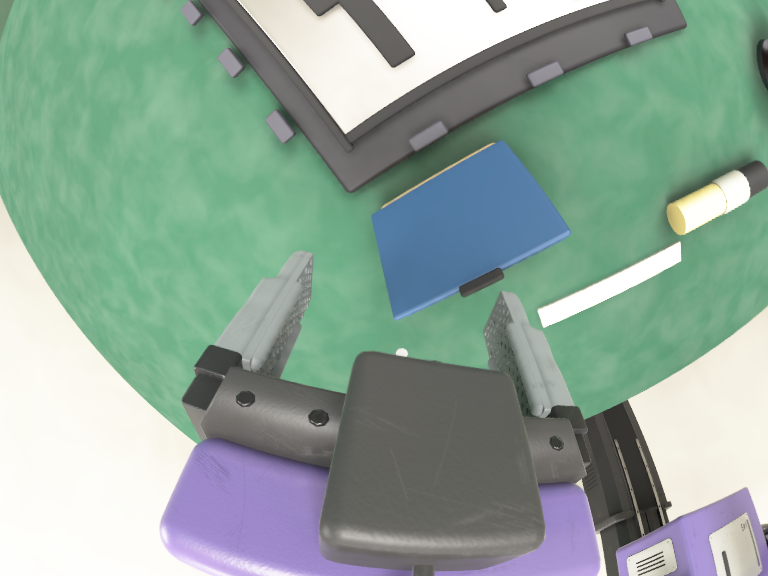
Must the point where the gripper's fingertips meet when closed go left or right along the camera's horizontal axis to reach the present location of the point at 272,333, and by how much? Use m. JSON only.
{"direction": "left", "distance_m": 0.048}

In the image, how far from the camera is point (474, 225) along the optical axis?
5.98 inches

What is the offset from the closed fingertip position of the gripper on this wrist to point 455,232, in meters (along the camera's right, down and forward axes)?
(0.027, -0.032, -0.001)

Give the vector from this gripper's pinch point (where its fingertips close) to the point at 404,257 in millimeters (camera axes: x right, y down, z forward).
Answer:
(1, -20, 12)

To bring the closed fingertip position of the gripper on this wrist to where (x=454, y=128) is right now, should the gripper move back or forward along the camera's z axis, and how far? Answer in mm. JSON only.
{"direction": "forward", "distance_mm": 22}

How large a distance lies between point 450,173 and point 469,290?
0.258 ft

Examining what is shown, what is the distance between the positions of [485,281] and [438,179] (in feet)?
0.253

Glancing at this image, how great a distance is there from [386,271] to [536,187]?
0.093 meters

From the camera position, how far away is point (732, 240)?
0.174 metres

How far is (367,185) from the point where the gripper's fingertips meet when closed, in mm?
99

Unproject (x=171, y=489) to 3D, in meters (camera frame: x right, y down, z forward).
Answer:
(-1.015, 0.962, 1.023)

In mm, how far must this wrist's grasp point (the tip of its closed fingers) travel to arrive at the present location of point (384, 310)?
116

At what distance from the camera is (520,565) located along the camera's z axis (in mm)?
39

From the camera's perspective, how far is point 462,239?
0.153 metres

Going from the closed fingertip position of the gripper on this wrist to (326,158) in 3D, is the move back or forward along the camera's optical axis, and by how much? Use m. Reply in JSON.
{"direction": "forward", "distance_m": 0.042}

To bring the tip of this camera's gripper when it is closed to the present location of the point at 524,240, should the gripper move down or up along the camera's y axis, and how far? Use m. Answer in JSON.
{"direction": "up", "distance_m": 0.025}

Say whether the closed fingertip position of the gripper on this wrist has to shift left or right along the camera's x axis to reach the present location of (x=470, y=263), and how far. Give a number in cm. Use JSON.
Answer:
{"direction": "right", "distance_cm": 3.1}

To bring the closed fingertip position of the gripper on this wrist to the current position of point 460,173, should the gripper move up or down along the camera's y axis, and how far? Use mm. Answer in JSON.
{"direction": "up", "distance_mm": 70}

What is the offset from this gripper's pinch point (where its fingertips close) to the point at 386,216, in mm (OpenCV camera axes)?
(-9, -48, 33)

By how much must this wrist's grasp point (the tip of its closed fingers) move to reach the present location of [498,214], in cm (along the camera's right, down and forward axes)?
(4.7, -4.0, -1.2)
